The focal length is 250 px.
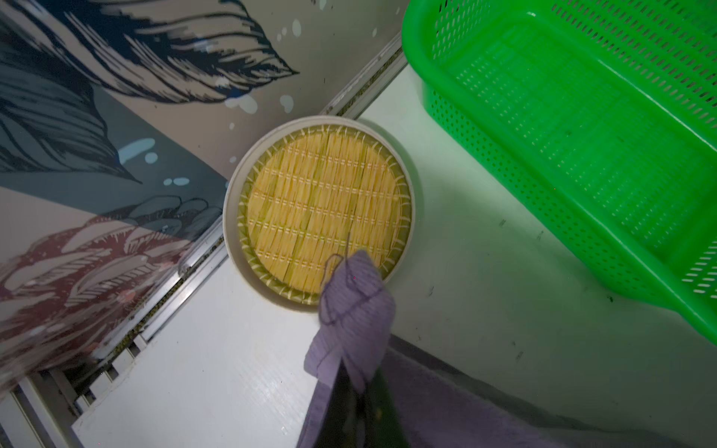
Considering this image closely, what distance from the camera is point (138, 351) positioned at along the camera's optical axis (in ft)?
0.877

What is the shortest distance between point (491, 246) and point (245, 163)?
28.0 cm

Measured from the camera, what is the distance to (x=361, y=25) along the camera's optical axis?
31.7 centimetres

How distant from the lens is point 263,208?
10.60 inches

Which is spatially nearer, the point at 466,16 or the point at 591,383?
the point at 591,383

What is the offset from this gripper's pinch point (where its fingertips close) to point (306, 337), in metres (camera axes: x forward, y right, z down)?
(0.161, -0.052, 0.062)

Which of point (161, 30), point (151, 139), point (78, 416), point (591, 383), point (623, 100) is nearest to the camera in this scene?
point (161, 30)

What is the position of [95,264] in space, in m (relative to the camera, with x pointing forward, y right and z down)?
(0.242, -0.253, 0.041)

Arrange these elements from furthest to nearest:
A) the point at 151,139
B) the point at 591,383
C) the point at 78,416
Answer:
the point at 78,416, the point at 591,383, the point at 151,139

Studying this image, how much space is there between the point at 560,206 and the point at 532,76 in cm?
18.5

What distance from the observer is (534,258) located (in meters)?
0.263

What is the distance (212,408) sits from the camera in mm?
246

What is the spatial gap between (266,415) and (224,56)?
0.312 meters

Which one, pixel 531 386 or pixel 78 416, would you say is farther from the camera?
pixel 78 416

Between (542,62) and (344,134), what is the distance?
0.866 feet

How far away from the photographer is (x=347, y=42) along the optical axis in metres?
0.317

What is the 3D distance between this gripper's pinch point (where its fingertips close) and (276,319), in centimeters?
19.2

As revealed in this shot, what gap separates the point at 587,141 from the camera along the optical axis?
0.286 meters

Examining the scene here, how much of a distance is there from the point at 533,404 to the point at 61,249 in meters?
0.438

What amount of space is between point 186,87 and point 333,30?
0.173 metres

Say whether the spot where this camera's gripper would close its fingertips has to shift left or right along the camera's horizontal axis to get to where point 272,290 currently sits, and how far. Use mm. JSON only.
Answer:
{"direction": "left", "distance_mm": 82}

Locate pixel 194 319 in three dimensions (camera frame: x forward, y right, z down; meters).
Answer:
(0.266, -0.172, 0.099)

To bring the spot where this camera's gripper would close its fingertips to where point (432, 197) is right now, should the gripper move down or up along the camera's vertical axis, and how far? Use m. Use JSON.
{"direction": "up", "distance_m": 0.074}

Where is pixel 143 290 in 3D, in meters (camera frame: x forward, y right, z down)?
(0.312, -0.266, 0.083)

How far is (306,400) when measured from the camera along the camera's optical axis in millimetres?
244

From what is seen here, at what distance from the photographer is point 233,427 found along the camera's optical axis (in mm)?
241
